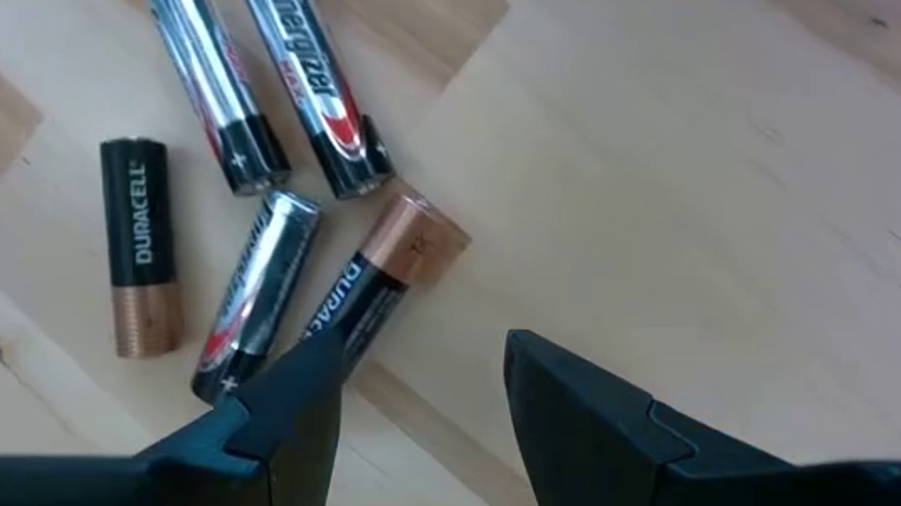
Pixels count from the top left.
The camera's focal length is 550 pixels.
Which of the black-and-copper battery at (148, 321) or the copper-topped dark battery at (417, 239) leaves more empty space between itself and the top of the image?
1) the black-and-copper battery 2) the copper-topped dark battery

1

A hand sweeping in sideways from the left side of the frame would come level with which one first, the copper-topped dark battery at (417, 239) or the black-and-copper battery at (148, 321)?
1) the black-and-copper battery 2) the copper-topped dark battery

1

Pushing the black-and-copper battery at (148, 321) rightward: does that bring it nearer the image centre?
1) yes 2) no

1

